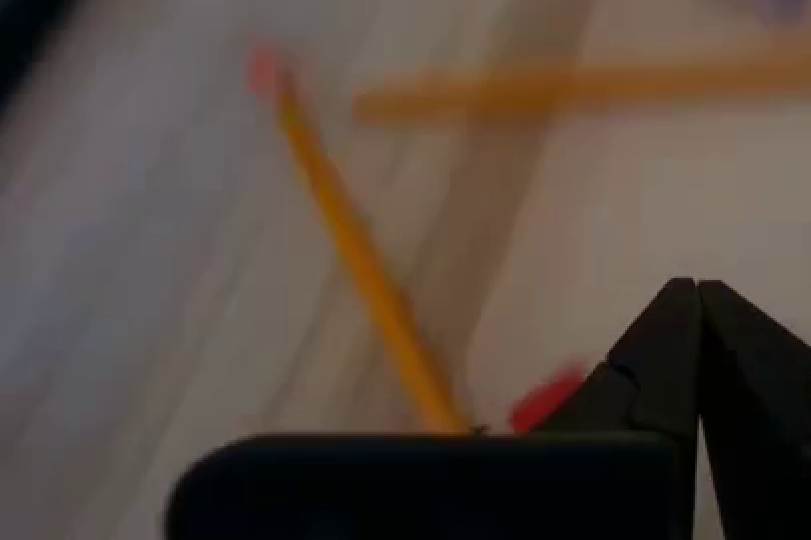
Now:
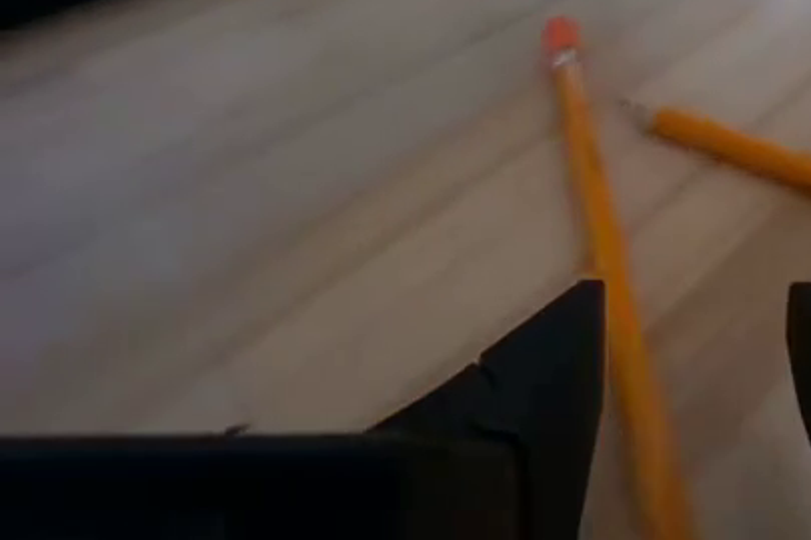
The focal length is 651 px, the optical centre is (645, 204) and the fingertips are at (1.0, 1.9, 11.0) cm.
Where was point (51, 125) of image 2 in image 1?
out of view
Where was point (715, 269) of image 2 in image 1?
[435, 213]
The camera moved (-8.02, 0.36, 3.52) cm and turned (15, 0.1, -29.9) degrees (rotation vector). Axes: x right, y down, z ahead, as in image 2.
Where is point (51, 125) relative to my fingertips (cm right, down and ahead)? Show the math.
In image 1: out of view, so can't triangulate
Depth by eye ≈ 17.6 cm
Right of the camera ≈ -16.3 cm
Down from the camera ≈ -2.2 cm
From the fingertips = (right, down, depth) − fingertips = (-16.3, -2.2, 17.6) − (1.0, 1.9, 11.0) = (-17.3, -4.1, 6.6) cm
If I closed now, would that point be between the fingertips? no
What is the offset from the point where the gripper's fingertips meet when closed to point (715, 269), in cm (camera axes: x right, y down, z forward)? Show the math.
In image 1: (435, 213)
Lens distortion: small
With the camera's turn undone = (435, 213) rotated by (-15, -0.1, 29.9) degrees = (410, 270)
Shift in x = 410 − 715 = -305 px
Pixels from centre = 410 − 645 = -235 px
Depth = (focal length × move right − pixels from centre × move ahead) ÷ shift = (651 × (-8.02) − (-235) × 3.52) ÷ (-305) = (-5221.02 − (-827.2)) ÷ (-305) = -4393.82 ÷ (-305) = 14.4 cm
Right of the camera = (x − centre x) × depth ÷ focal length = (715 − 645) × 14.4 ÷ 651 = 1.5 cm
Down from the camera = (y − centre y) × depth ÷ focal length = (269 − 204) × 14.4 ÷ 651 = 1.4 cm
From the fingertips = (right, down, depth) − fingertips = (1.5, 1.4, 14.4) − (1.0, 1.9, 11.0) = (0.5, -0.5, 3.4) cm
If I closed now, would that point be between the fingertips? no
